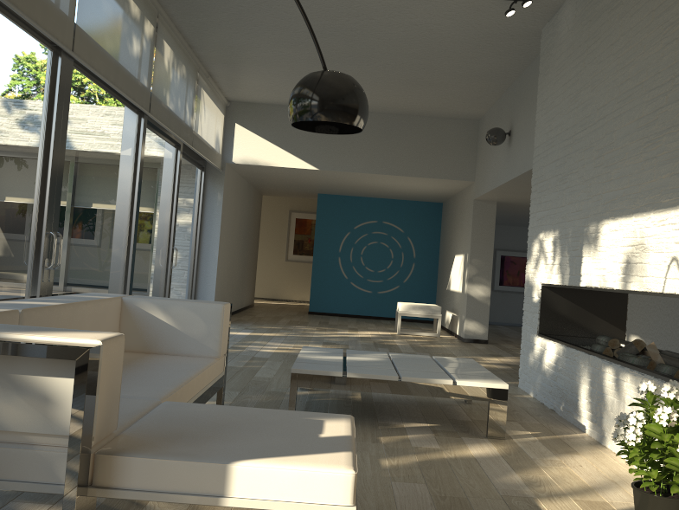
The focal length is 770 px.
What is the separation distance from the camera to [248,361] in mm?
6811

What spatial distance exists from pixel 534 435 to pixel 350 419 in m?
2.19

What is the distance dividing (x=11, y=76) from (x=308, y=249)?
13718 millimetres

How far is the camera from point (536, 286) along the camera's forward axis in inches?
240

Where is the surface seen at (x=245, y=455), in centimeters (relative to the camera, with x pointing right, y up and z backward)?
(-25, -53, -205)

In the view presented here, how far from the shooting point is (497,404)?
14.1 feet

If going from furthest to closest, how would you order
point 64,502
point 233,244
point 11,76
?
1. point 233,244
2. point 11,76
3. point 64,502

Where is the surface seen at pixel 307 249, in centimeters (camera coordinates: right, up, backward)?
(-74, 12, -1777)

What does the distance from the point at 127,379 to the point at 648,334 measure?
7.38 metres

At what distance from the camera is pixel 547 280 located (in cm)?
578

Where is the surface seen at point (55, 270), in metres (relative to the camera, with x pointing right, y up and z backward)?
(-1.83, -0.10, -4.98)

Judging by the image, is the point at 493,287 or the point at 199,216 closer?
the point at 199,216

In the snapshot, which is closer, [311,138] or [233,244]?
[311,138]

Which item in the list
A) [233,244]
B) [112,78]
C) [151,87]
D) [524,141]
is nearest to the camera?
[112,78]

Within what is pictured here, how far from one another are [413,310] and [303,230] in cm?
719

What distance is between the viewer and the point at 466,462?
3.70 meters

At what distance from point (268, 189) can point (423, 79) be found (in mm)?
5845

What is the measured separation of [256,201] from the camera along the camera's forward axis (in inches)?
563

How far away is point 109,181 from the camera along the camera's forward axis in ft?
19.4

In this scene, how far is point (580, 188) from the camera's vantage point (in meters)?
5.09

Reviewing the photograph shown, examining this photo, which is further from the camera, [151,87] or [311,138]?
[311,138]

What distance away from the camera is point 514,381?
6804 millimetres

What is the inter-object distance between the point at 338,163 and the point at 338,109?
800 centimetres
